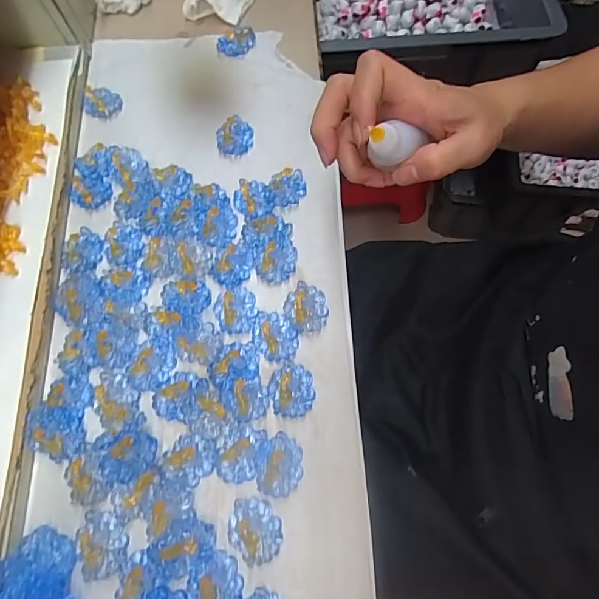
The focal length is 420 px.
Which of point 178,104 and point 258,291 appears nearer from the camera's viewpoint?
point 258,291

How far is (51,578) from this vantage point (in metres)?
0.253

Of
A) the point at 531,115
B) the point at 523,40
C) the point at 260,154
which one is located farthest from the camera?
the point at 523,40

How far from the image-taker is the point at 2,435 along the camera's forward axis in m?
0.282

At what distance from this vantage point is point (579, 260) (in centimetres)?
27.1

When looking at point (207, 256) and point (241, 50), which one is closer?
point (207, 256)

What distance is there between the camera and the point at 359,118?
8.65 inches

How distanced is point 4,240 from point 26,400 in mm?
118

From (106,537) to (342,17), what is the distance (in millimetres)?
767

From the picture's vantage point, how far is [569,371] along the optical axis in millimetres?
247

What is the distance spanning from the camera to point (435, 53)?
566mm

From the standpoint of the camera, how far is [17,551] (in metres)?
0.257

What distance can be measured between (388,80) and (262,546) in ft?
0.900

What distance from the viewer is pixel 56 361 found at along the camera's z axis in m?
0.302

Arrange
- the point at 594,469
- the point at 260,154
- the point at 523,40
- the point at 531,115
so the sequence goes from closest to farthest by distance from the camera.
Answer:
1. the point at 594,469
2. the point at 531,115
3. the point at 260,154
4. the point at 523,40

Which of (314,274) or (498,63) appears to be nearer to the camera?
(314,274)

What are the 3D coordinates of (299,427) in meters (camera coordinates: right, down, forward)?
(0.000, 0.086, 0.283)

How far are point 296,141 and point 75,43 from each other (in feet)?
0.739

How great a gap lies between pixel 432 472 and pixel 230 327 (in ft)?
0.655

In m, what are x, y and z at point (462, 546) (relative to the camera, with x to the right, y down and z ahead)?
(0.126, 0.190, 0.321)

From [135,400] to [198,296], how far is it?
8.4cm

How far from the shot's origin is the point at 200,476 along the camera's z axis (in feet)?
0.903

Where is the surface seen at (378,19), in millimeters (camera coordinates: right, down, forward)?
(129, -452, 692)
